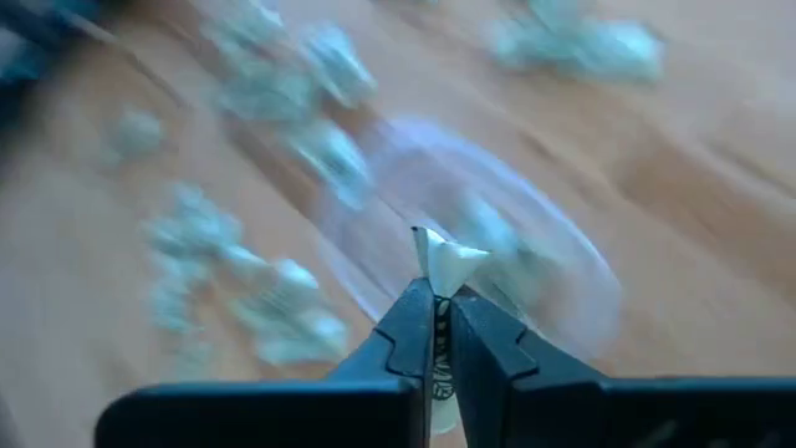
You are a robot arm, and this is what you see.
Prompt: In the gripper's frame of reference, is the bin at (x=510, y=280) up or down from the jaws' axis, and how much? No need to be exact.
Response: Down 0.05 metres.

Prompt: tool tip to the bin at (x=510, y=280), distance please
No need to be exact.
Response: ~0.12 metres.

